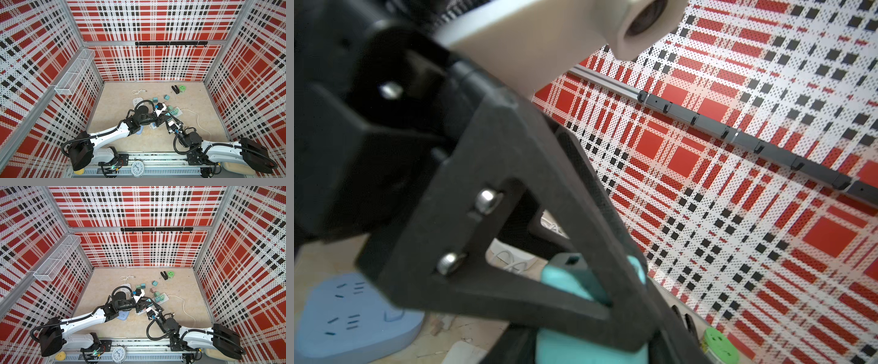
What left-right shift would put the TCP in line with the pale blue socket block at (351, 314), in millimeters?
=> Roughly 255 mm left for the pale blue socket block at (351, 314).
Would the hand remain short of the pale blue socket block at (351, 314) following a 40 mm forward move along its axis? True or false?
=> true
